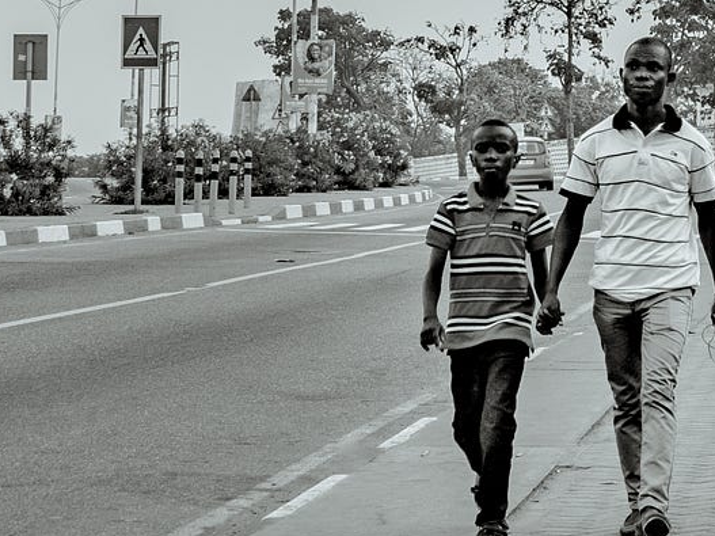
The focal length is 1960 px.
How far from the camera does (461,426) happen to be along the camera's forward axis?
783 centimetres

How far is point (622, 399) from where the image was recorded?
25.6 ft

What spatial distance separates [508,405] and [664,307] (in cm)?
71

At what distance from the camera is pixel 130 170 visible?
42300 mm

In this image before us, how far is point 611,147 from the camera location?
25.3 ft

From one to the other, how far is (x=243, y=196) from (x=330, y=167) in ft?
31.8

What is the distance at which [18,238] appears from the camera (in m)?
28.9

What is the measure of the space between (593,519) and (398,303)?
10.4 meters

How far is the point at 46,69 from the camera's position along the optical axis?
4272 cm

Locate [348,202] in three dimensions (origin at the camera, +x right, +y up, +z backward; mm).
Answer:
(-206, 1504, -45576)

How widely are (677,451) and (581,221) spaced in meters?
2.56

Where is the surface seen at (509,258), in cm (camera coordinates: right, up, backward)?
(59, 4, -758)

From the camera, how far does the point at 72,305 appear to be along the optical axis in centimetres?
1778

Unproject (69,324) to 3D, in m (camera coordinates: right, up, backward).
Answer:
(-2.27, -0.45, -16.03)

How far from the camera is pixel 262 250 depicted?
2698 cm

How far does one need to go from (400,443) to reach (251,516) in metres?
2.09

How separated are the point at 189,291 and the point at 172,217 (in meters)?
14.2

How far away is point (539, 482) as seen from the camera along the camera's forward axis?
30.0 ft
